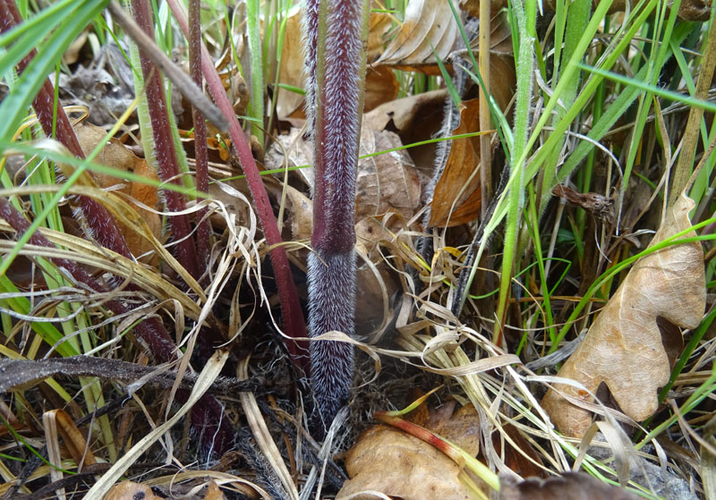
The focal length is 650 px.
**Need depth of the dry plant debris at (635,330) from the camera. Give it in centimeters. Digits only.**
18.5

